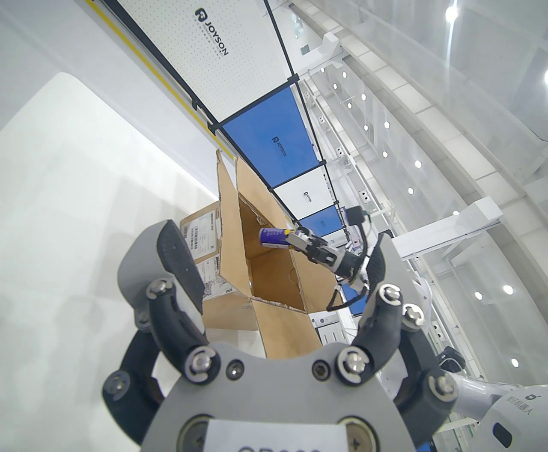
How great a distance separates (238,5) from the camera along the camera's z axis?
5.286ft

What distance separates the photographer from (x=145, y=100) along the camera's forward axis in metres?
1.551

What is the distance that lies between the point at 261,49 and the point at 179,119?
3.409 ft

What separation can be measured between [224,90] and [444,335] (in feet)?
24.728

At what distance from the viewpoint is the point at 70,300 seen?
0.799ft

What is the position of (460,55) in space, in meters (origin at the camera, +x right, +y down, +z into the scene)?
(3.543, -3.327, 3.529)

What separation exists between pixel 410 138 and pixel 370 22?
338.3 cm

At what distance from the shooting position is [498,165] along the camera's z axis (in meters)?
3.826

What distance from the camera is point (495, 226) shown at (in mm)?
3974

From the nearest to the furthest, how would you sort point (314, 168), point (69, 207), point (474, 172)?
1. point (69, 207)
2. point (314, 168)
3. point (474, 172)

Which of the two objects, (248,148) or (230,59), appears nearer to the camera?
(230,59)

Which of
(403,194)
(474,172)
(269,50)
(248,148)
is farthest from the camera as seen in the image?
(403,194)

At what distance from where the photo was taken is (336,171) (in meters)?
6.741

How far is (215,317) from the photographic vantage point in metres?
0.379

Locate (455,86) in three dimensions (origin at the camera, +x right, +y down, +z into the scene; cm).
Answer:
(373.2, -295.7, 395.2)

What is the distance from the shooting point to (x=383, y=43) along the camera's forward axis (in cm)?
515.0

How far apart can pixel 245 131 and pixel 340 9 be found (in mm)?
6552

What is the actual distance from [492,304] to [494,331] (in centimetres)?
62.3

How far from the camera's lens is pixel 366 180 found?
683.9 centimetres

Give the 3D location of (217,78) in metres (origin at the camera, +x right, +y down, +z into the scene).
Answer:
(-0.621, -1.510, 2.031)

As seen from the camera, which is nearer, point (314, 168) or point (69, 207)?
point (69, 207)

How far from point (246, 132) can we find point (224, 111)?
0.350 meters

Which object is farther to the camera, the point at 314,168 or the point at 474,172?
the point at 474,172
